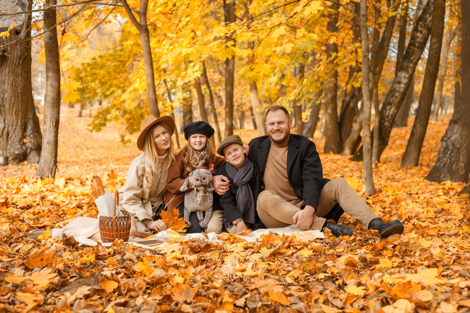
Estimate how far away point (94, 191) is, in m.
3.326
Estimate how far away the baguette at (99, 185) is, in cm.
331.6
